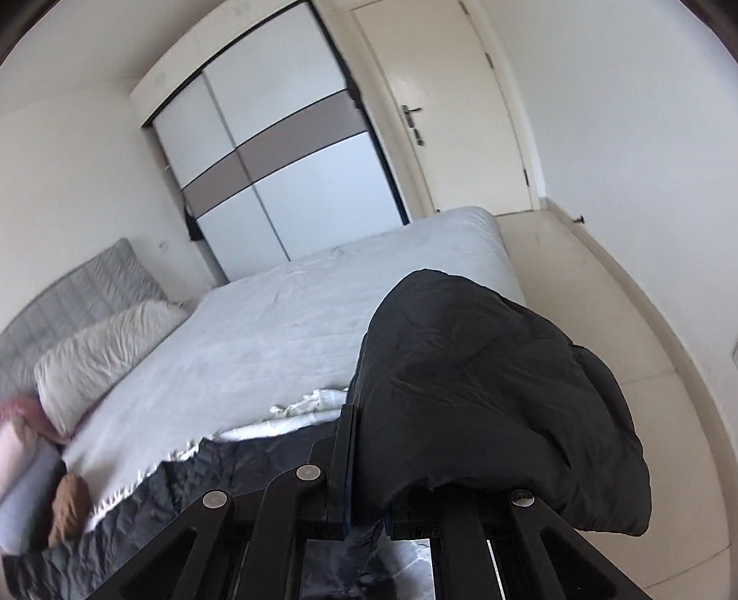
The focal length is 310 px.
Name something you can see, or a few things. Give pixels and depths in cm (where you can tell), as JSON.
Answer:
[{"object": "sleeve", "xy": [492, 408]}, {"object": "closed door", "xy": [446, 110], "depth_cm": 181.5}, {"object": "sliding wardrobe", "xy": [279, 169], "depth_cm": 181.7}]

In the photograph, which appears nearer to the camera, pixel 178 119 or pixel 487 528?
pixel 487 528

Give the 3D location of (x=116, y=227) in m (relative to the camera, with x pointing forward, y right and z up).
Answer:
(1.573, -1.775, 0.577)

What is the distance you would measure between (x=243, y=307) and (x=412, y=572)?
3.444 feet

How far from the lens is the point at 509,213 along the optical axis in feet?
7.006

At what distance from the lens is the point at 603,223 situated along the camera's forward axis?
116.7 cm

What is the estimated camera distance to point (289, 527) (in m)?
0.052

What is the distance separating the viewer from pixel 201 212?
2.134 metres

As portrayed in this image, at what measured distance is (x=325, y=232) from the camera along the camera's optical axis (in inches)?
77.48

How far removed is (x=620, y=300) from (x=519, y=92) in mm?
1600

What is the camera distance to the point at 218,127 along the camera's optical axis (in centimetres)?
173.1

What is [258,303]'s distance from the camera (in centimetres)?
105.9

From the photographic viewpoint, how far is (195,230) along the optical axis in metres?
2.204

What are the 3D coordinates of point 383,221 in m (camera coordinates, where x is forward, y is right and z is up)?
(1.837, 0.087, 0.483)

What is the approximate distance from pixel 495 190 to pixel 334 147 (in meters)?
1.211

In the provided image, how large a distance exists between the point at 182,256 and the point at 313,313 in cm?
190.8

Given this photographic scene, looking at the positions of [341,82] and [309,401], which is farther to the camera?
[341,82]

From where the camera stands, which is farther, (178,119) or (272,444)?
(178,119)
